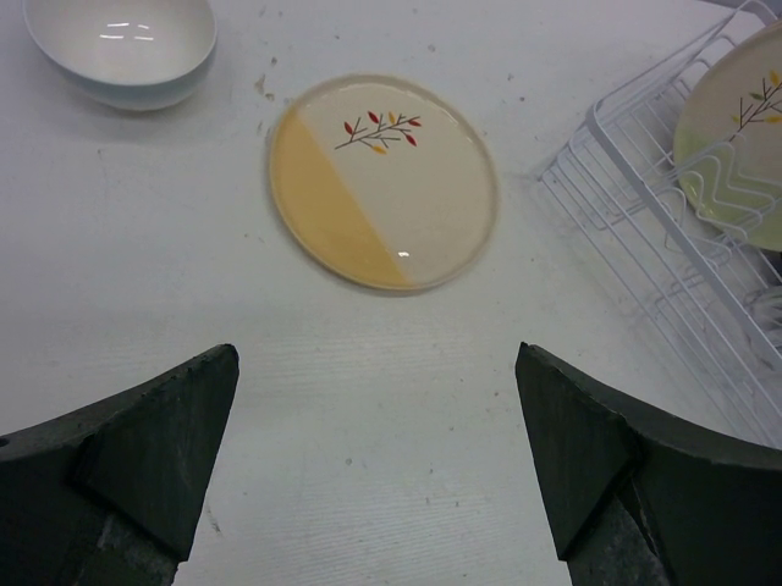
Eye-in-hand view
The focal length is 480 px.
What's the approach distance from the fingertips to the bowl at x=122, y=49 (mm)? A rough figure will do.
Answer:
Approximately 317 mm.
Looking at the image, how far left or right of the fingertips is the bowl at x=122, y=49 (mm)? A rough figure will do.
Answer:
209 mm to the left.
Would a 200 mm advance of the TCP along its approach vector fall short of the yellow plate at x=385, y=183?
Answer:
Yes.
